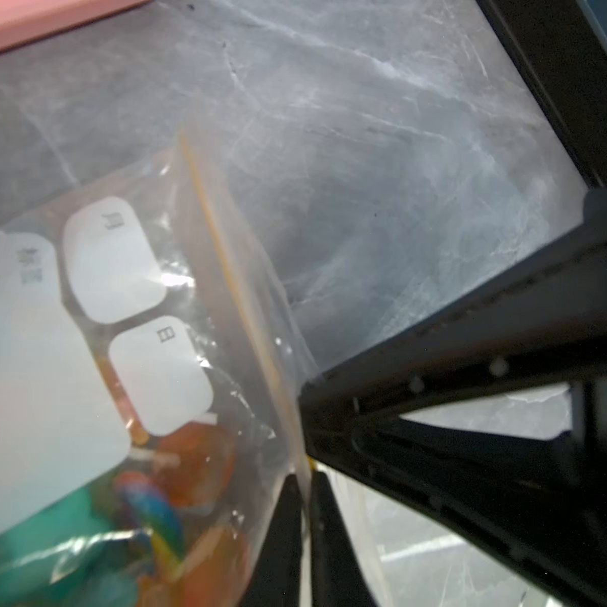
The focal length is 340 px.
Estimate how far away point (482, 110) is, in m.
0.197
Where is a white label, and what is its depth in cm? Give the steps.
Position in the image: (158, 365)
Opposite edges: (139, 326), (188, 421)
Size in pixels = √((188 − 139)² + (421 − 326)²) = 107 px
True size ≈ 2.8 cm
Depth = focal length × true size ÷ size in pixels = 340 × 2.8 ÷ 107 = 8.9 cm
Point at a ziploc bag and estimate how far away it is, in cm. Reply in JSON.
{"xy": [74, 363], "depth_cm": 8.2}
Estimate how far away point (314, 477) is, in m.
0.089
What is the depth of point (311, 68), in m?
0.148
